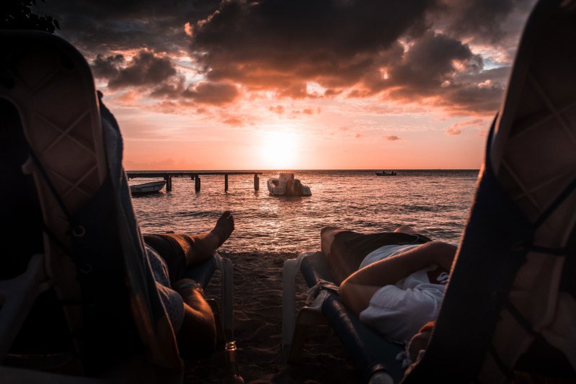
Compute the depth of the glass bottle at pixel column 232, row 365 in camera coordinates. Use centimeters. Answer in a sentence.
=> It's about 135.7 centimetres away.
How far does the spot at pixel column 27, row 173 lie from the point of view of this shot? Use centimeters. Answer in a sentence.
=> The spot at pixel column 27, row 173 sits about 94.6 centimetres away.
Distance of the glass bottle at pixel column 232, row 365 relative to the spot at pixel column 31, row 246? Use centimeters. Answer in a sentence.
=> I'd say 72.2 centimetres.
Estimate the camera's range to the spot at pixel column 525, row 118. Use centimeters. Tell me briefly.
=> Around 87.5 centimetres.
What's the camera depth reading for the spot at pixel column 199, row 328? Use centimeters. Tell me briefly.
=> Depth: 128.8 centimetres.
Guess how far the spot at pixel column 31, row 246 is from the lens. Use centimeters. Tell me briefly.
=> Close to 100.2 centimetres.
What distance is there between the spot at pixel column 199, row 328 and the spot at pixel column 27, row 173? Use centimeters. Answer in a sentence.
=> It's about 66.9 centimetres.
